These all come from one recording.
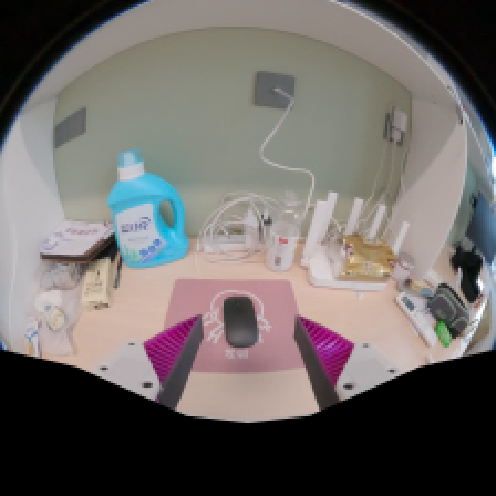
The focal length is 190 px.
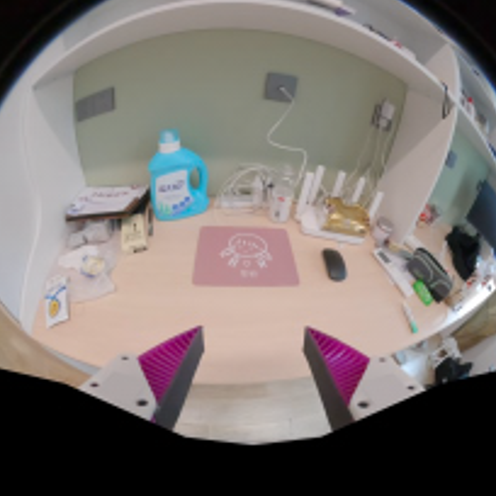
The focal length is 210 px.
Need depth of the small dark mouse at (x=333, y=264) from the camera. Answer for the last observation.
53.0 centimeters
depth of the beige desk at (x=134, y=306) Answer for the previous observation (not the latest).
34.1 centimeters
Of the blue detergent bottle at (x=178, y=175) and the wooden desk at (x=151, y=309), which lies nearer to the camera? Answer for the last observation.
the wooden desk
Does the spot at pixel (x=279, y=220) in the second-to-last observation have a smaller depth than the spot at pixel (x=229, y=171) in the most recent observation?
yes
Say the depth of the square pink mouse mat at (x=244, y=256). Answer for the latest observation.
56.1 centimeters
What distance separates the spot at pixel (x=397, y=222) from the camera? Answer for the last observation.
62.1 centimeters
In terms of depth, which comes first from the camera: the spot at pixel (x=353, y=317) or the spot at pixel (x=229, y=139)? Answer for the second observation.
the spot at pixel (x=353, y=317)
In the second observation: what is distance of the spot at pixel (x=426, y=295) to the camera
47.2 centimeters
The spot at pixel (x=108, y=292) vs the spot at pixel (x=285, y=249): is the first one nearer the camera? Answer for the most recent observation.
yes
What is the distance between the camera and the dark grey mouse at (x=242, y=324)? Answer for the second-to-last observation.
31.7 centimeters
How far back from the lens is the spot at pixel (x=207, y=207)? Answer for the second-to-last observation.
49.7 centimeters
